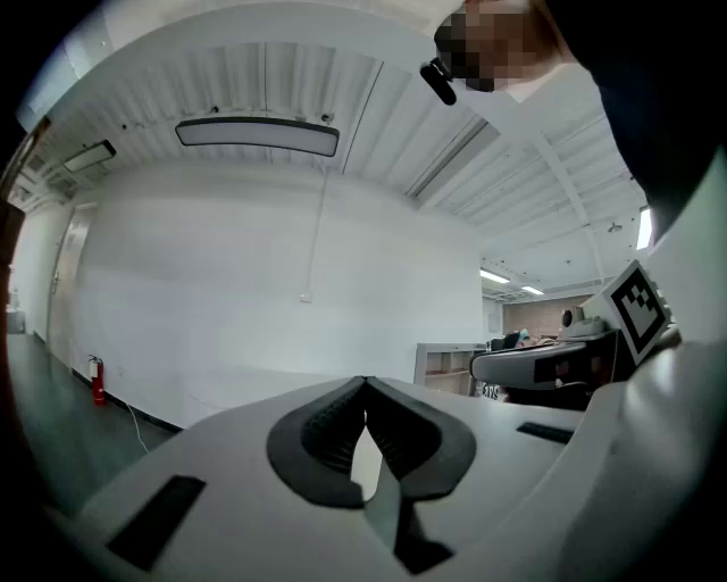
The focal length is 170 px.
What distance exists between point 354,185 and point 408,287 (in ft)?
3.390

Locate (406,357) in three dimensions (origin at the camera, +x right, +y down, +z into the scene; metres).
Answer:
(0.352, 0.542, 1.353)

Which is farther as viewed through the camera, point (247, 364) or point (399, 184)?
point (399, 184)

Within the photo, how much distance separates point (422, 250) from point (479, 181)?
2.760 feet

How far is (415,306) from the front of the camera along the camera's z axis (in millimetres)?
1435

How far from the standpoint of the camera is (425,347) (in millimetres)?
1347

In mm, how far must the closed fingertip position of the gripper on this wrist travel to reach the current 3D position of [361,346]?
1193

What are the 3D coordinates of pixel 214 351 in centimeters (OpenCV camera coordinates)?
(-101.3, 40.3, 91.1)

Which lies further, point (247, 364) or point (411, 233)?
point (411, 233)

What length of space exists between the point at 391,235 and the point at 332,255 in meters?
0.558

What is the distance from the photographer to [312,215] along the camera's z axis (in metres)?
1.257

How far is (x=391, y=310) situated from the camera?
136.1 cm

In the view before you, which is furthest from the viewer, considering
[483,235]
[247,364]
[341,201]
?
[483,235]

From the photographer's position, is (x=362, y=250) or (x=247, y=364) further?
(x=362, y=250)

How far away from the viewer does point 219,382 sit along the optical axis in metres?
0.892

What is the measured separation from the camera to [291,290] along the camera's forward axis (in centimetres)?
114.3

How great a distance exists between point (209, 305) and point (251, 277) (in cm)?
35.7

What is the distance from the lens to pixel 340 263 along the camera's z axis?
1.278 metres

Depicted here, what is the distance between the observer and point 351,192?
139.0 centimetres

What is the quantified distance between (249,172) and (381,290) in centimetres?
151.4

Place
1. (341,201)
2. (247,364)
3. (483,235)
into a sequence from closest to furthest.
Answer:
(247,364), (341,201), (483,235)

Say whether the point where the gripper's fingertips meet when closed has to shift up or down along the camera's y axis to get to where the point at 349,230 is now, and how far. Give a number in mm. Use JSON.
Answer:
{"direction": "up", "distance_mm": 557}

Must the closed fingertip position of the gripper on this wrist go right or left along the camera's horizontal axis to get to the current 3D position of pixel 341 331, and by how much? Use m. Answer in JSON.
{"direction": "left", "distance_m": 0.170}

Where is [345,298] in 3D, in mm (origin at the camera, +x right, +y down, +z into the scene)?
(-132, 44, 1258)

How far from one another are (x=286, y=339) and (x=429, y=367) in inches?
46.00

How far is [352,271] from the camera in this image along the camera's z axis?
4.265 feet

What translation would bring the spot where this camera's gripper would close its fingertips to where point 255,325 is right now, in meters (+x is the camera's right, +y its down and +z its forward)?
(-0.740, 0.171, 0.923)
